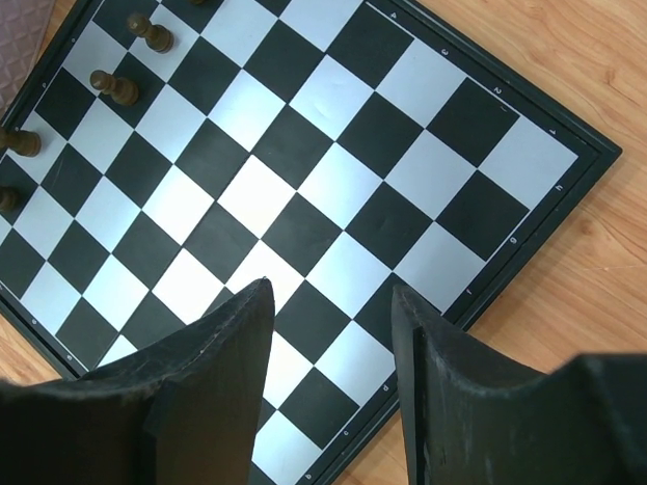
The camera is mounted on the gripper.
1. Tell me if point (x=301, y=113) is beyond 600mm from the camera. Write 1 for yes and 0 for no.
0
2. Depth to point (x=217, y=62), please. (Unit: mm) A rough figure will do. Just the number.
269
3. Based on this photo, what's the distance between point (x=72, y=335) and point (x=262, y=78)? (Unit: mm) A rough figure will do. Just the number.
206
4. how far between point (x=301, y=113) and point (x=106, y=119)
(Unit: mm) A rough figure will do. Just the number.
130
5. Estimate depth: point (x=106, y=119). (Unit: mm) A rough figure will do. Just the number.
289
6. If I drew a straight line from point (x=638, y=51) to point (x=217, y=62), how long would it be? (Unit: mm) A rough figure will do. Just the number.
237
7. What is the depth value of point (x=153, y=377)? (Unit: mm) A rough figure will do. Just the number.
73
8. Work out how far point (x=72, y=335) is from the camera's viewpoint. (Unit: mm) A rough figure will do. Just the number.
299
